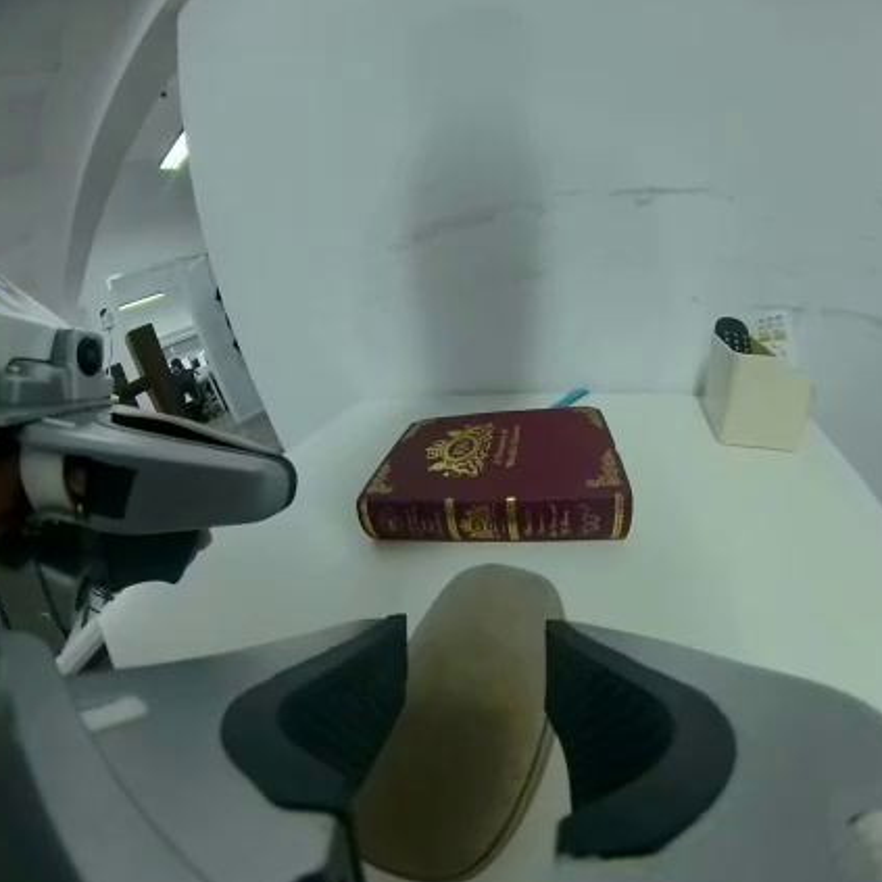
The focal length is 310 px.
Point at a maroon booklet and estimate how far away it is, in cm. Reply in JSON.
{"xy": [532, 474], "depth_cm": 24.8}
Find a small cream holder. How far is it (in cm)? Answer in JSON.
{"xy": [755, 397], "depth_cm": 25.6}
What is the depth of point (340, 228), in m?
0.452
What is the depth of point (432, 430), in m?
0.346
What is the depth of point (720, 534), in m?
0.212
